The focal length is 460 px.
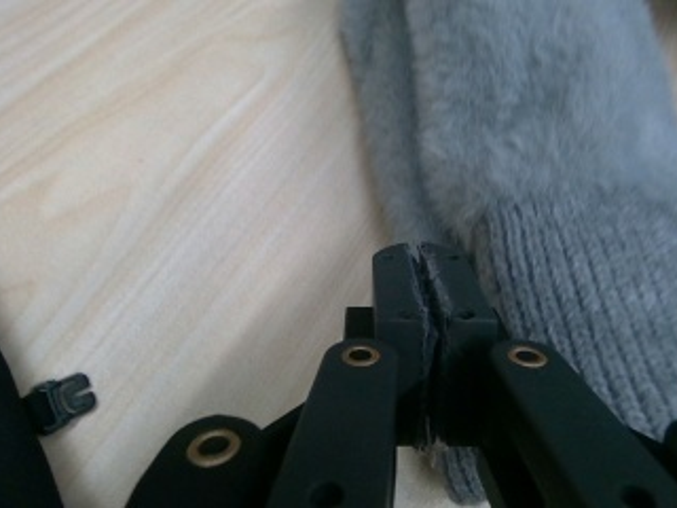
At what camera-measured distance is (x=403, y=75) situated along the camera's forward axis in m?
0.167

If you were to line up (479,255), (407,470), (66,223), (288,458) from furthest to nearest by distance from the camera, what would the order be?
(66,223) > (407,470) > (479,255) > (288,458)

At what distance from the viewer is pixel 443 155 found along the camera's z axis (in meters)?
0.125

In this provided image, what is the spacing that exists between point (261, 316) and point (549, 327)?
0.091 meters

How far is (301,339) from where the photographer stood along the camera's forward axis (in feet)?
0.496

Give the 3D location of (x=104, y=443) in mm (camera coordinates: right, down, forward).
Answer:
(-65, 53, 133)

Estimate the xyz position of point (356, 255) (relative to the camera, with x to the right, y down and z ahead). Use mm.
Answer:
(7, 0, 165)

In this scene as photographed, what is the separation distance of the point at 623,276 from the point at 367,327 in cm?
5.9

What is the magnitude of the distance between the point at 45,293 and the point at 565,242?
0.150 m

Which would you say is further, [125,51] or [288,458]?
[125,51]

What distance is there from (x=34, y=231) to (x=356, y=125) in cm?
11.9

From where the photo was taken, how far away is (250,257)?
16.0 cm

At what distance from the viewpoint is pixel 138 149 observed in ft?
0.561

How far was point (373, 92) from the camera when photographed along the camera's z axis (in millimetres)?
185

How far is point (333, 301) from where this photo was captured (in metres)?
0.157

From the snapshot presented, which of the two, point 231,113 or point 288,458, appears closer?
point 288,458

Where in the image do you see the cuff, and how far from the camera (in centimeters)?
[612,318], 9.3 centimeters

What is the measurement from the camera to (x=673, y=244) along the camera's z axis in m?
0.100
